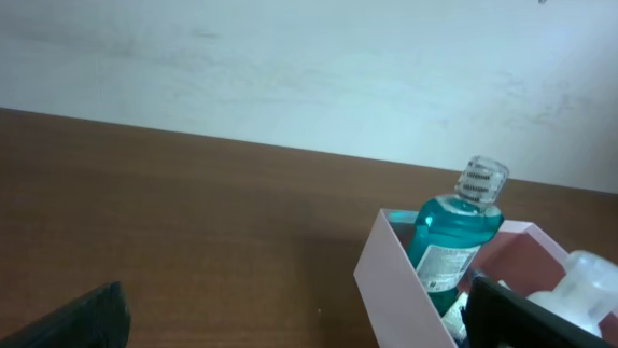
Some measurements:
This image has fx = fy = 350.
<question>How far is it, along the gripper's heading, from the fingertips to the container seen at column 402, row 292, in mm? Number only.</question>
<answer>149</answer>
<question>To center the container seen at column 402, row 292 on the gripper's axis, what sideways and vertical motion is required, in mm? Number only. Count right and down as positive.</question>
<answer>86, 146</answer>
